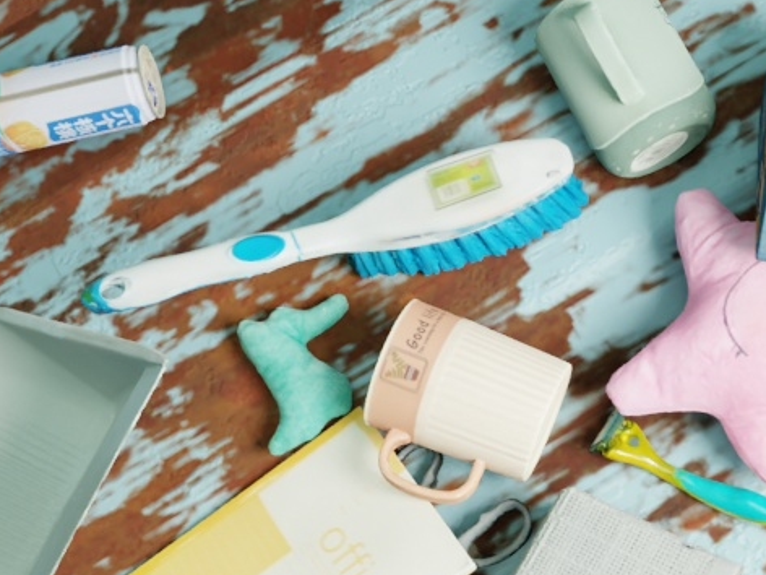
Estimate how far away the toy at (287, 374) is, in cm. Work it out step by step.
Edge pixels: (278, 307), (314, 437)
Actual span parallel to the image plane ~ 8.7 cm
Span in pixels = sqrt((314 - 278)**2 + (437 - 307)**2) = 135 px
Focal length ~ 1490 px
Distance from the camera = focal length * actual span / span in pixels = 1490 * 8.7 / 135 = 96.0 cm
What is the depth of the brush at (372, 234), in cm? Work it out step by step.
Edge pixels: (91, 311), (574, 160)
Actual span parallel to the image plane ~ 31.5 cm
Span in pixels = sqrt((574 - 91)**2 + (311 - 160)**2) = 506 px
Distance from the camera = focal length * actual span / span in pixels = 1490 * 31.5 / 506 = 92.8 cm
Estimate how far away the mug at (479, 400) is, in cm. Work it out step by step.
Edge pixels: (373, 370), (546, 445)
Actual span parallel to the image plane ~ 11.5 cm
Span in pixels = sqrt((546 - 373)**2 + (445 - 370)**2) = 189 px
Distance from the camera = focal length * actual span / span in pixels = 1490 * 11.5 / 189 = 90.7 cm
